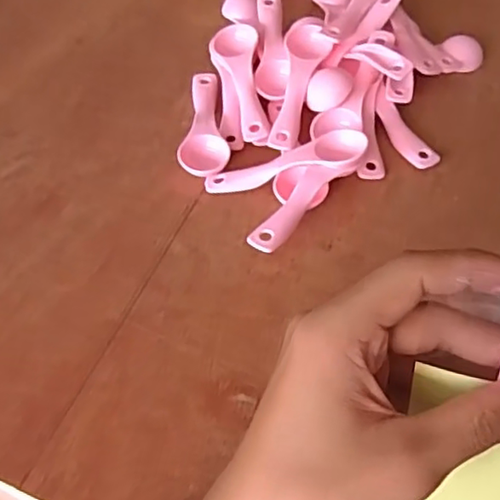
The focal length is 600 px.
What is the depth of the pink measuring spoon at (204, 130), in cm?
45.8
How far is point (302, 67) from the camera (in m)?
0.443
